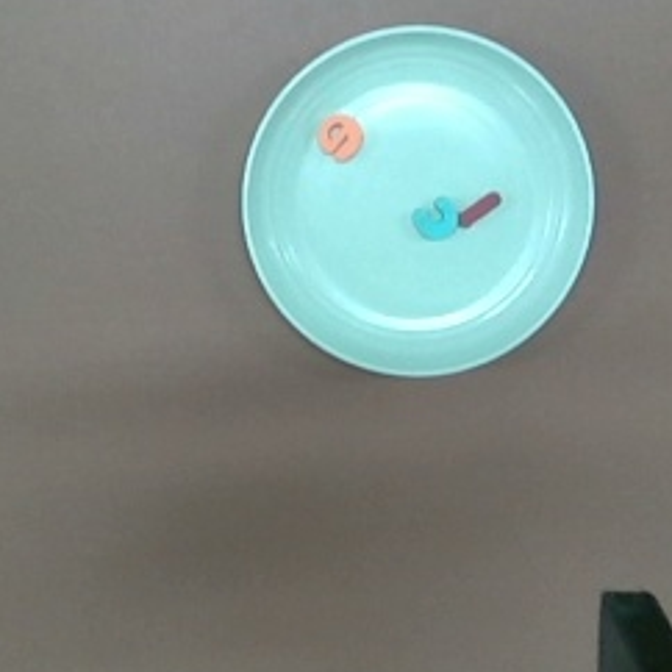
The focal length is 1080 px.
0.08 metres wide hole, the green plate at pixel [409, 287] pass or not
nope
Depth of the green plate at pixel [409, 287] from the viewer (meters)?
approx. 0.628 metres
